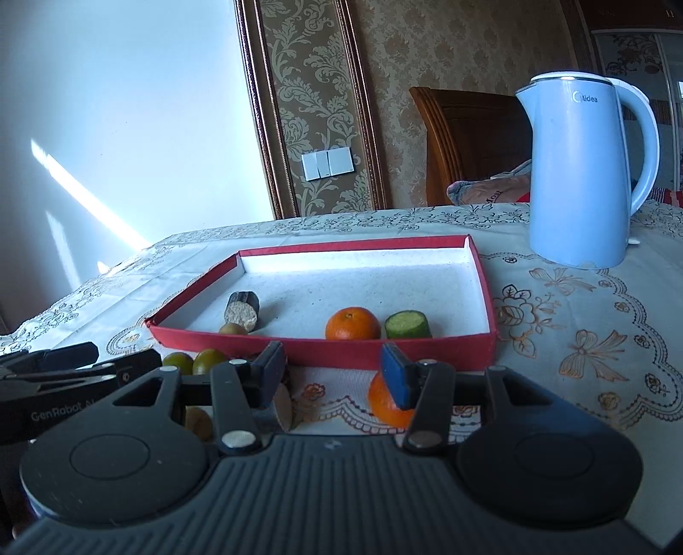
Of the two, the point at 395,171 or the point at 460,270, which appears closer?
the point at 460,270

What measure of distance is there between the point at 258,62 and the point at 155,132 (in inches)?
15.64

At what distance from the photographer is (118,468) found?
1.57 inches

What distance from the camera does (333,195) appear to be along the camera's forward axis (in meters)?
1.064

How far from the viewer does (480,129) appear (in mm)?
1178

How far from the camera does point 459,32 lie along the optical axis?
3.685 ft

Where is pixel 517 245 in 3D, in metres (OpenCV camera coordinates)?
(0.250, -0.033, 0.377)

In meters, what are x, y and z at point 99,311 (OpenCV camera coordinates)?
(-0.387, 0.069, 0.423)

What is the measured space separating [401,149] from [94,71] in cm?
119.8

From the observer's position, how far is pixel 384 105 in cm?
109.4

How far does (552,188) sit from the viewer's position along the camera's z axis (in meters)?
0.302

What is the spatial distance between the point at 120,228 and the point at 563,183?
114.0cm

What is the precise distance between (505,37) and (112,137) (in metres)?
1.963

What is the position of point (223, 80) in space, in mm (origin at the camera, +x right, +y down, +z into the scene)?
(-347, -606, 842)

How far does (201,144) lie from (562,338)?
3.352 ft

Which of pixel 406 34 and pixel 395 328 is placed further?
pixel 406 34

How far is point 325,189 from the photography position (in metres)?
1.046

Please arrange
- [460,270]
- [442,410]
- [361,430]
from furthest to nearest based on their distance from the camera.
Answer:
[460,270] > [361,430] > [442,410]

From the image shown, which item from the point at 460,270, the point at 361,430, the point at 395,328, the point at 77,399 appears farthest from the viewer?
the point at 460,270

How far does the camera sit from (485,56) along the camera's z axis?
3.991ft

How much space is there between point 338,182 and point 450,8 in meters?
1.120

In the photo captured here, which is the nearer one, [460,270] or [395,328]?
[395,328]

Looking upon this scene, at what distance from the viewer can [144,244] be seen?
36.63 inches
